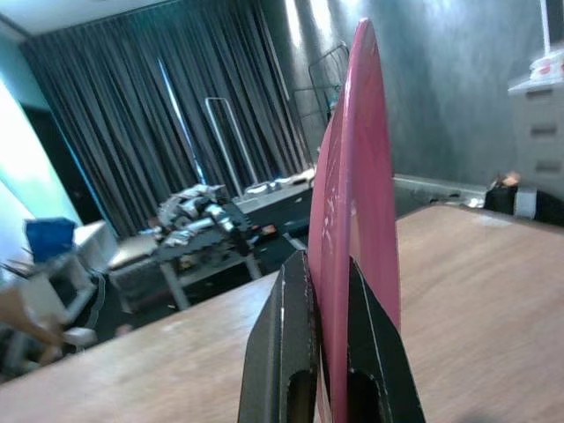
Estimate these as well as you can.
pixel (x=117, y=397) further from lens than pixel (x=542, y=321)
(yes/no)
Yes.
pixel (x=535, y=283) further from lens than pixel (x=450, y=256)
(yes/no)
No.
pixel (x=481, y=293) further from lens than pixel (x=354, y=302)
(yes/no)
Yes.
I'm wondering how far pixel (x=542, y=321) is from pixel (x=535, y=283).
2.6 inches.
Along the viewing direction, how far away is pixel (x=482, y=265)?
16.8 inches.
